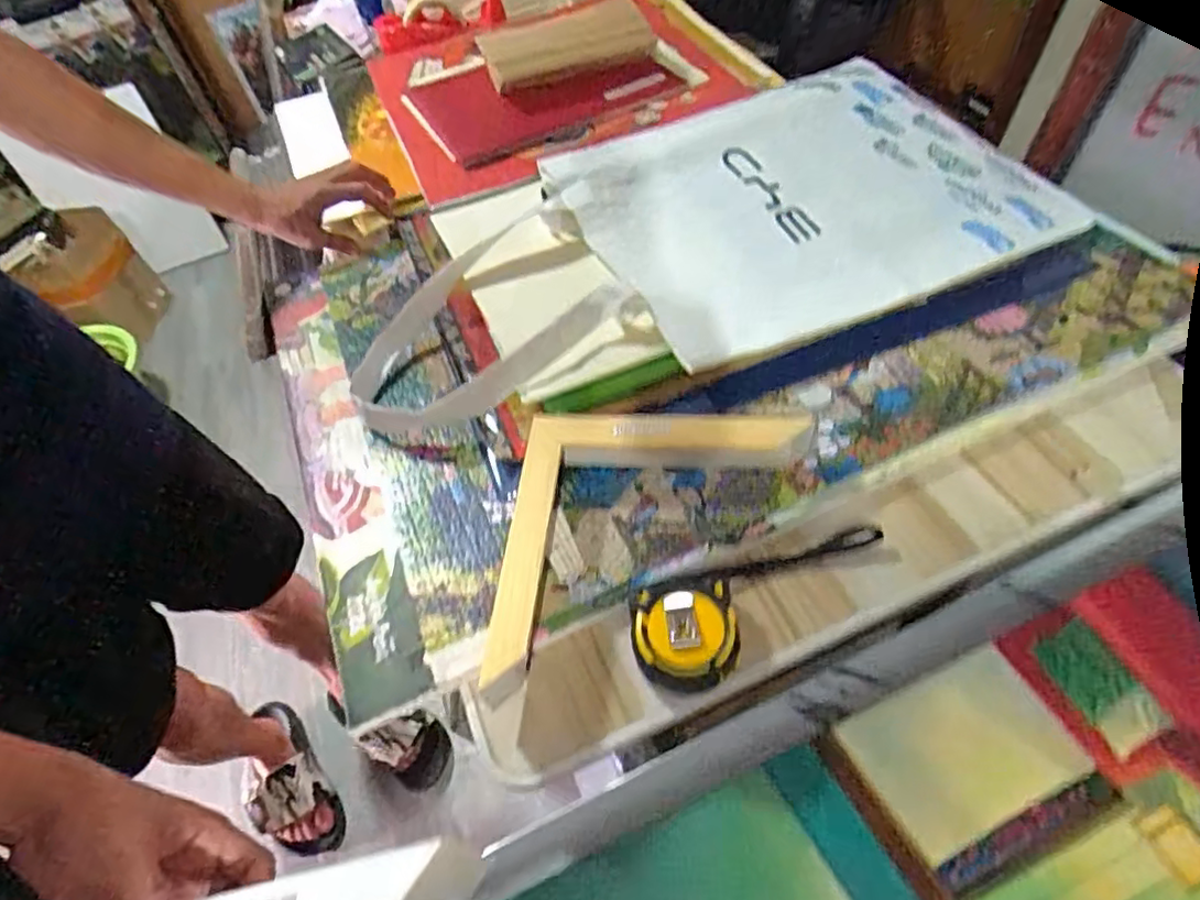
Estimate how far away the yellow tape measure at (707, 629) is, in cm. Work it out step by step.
Edge pixels: (629, 606), (884, 537)
True size ≈ 17.4 cm
Size in pixels = √((884 - 629)² + (606 - 537)²) = 264 px
Focal length ≈ 670 px
Distance = focal length · true size / size in pixels = 670 · 17.4 / 264 = 44.2 cm
